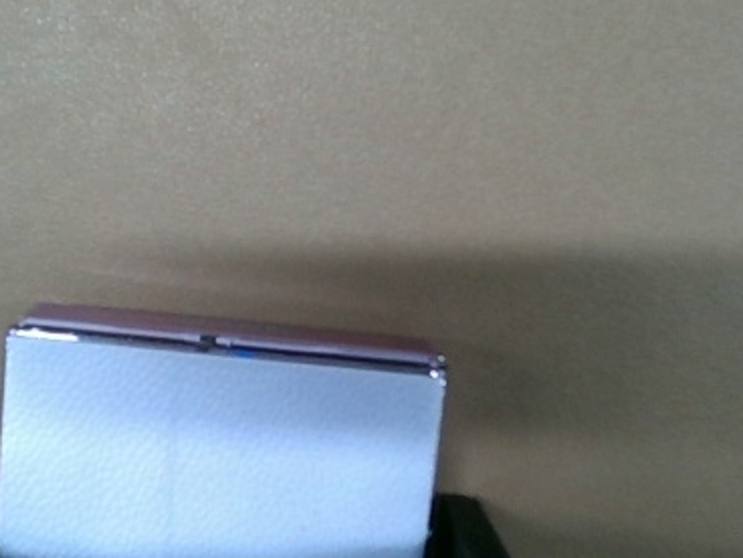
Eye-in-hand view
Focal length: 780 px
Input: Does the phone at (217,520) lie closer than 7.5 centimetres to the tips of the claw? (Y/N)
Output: Y
